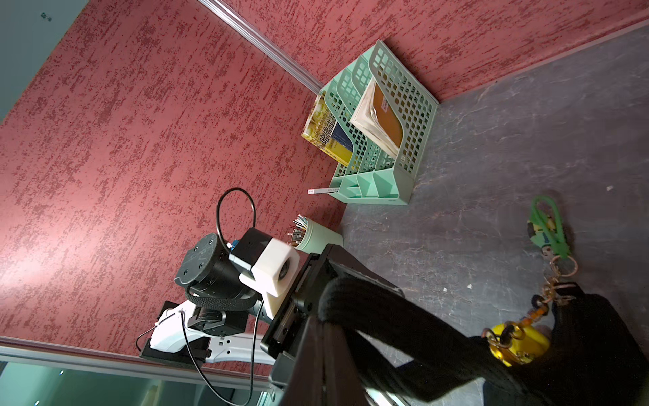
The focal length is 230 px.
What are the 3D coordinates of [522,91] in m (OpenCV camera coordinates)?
(0.445, -0.221, 0.499)

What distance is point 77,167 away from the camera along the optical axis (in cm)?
59.7

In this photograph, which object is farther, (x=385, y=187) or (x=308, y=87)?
(x=308, y=87)

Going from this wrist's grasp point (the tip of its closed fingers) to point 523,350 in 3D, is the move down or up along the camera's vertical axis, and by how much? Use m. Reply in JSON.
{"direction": "down", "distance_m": 0.118}

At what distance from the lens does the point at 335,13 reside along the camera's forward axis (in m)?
0.610

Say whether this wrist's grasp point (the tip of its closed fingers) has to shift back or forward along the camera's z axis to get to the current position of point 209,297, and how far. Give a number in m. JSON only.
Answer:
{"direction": "forward", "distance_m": 0.172}

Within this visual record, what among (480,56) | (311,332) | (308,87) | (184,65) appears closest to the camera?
(311,332)

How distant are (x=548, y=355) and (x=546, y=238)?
176 millimetres

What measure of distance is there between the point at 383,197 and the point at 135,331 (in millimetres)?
816

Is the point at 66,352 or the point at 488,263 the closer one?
the point at 488,263

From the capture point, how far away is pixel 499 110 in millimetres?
526

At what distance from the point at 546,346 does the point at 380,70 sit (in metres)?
0.588

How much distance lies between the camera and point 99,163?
0.617 meters

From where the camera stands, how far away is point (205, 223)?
73.6cm

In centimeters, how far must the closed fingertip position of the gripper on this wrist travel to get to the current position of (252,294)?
19.3

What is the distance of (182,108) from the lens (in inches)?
27.66

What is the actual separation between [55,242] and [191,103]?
49.3 centimetres

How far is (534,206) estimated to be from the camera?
0.394 meters

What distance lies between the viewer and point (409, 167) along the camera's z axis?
0.643 metres

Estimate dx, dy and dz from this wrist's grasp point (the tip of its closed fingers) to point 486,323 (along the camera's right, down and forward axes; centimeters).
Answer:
(28.1, 14.6, 28.9)

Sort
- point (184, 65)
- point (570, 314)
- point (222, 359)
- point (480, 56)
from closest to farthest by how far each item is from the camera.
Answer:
point (570, 314) → point (222, 359) → point (480, 56) → point (184, 65)

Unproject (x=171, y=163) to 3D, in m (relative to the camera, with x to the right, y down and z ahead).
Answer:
(-0.454, -0.099, 0.692)

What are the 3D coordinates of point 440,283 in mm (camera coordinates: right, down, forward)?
(252, 164, 478)

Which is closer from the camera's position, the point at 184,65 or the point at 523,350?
the point at 523,350

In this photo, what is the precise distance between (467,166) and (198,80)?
0.808 metres

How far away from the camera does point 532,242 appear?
1.245 ft

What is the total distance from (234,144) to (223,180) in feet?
0.384
